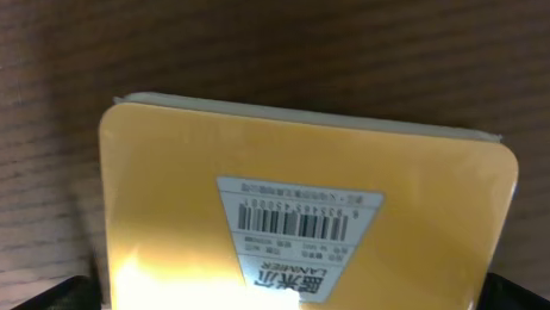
Under 10 cm from the camera, pixel (254,54)? True or false? True.
Under 10 cm from the camera, pixel (548,307)? True or false? True.
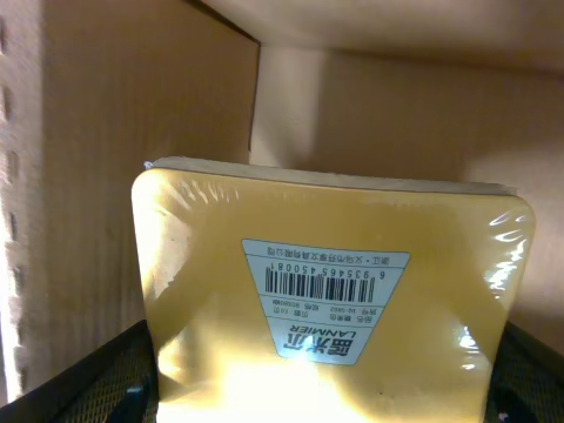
Under 30 cm from the camera, pixel (398,138)? True or false? True.
Under 4 cm from the camera, pixel (518,221)? True or false? False.
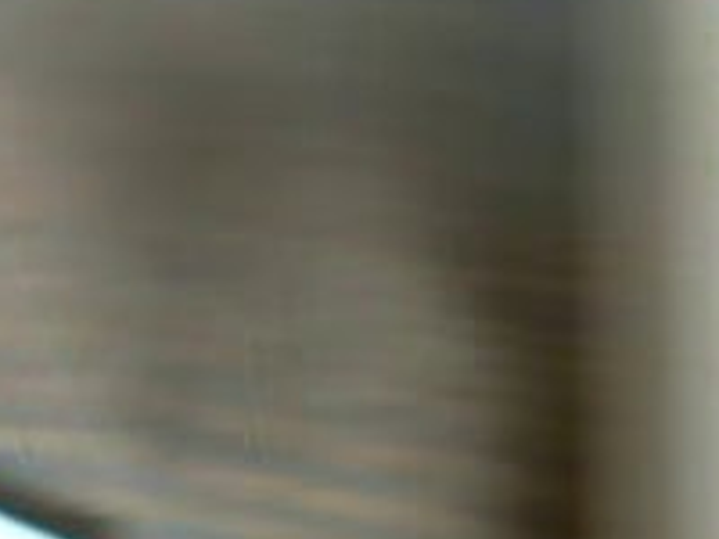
Under 30 cm from the camera, pixel (80,145)? True or false? True.
Under 14 cm from the camera, pixel (393,134)? True or false? False.
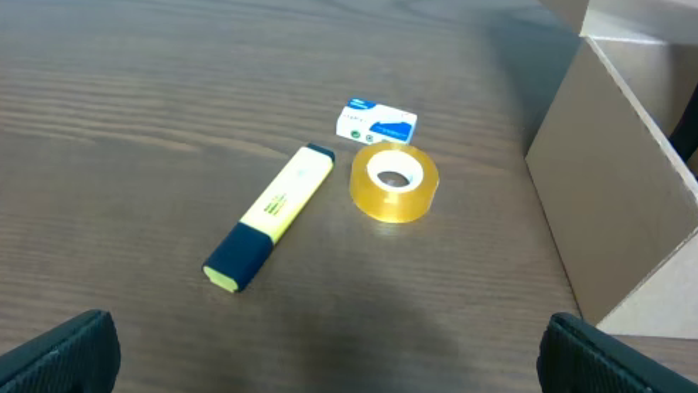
Under 31 cm from the camera, pixel (451,19)? True or false? False.
Under 20 cm from the camera, pixel (457,138)? True or false? False.
